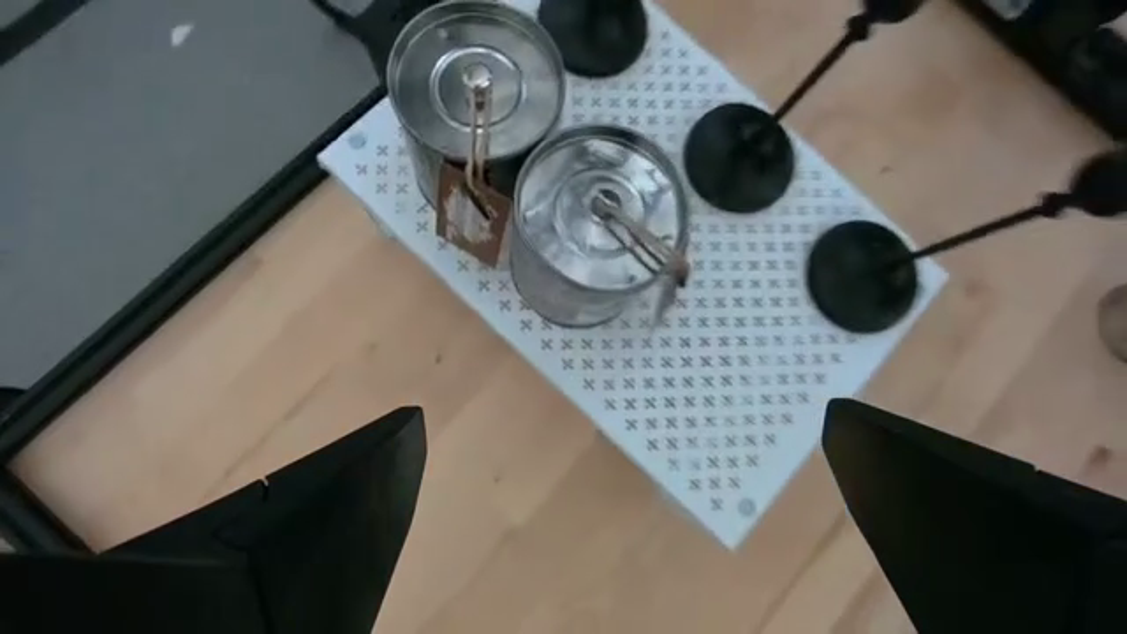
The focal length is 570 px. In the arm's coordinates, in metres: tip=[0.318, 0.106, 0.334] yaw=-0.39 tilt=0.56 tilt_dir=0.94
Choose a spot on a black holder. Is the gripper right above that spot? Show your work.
Black holder: pixel (596, 29)
Where the gripper would land: (517, 431)
Error right in the image ≈ 0.033 m
Error up in the image ≈ 0.235 m
Image right, in the arm's axes = (cos(yaw), sin(yaw)) = (cos(-0.39), sin(-0.39)) = (0.925, -0.380)
Image up, in the arm's axes = (-sin(yaw), cos(yaw)) = (0.380, 0.925)
Move = error right × image right + error up × image up = 0.033 × (0.925, -0.380) + 0.235 × (0.380, 0.925) = (0.120, 0.205) m
New position = tip + move = (0.318, 0.106) + (0.120, 0.205) = (0.438, 0.311) m
Distance to move = √(0.120² + 0.205²) = 0.238 m
Lined up (within 0.02 m)? 0.238 ≥ 0.02, so no
